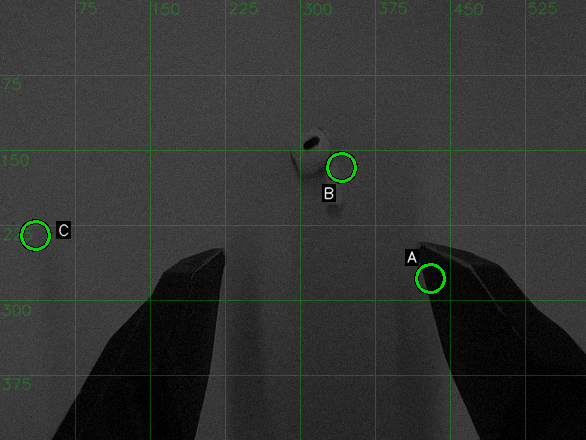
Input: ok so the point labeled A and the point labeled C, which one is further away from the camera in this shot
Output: The point labeled C
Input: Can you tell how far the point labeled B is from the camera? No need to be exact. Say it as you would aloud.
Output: Thirteen centimetres
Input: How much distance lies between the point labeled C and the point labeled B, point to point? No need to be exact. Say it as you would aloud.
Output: Eleven centimetres
